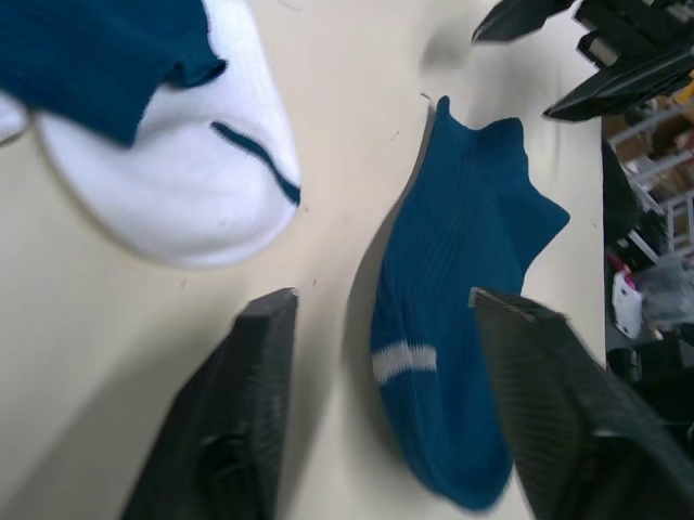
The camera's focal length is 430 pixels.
In this image, point (560, 145) is behind point (390, 399) by roughly one hundred eighty-eight millimetres.
The depth of point (642, 39) is two hundred eleven millimetres.
distance from point (560, 145) to point (239, 282) is roughly two hundred eighty-three millimetres
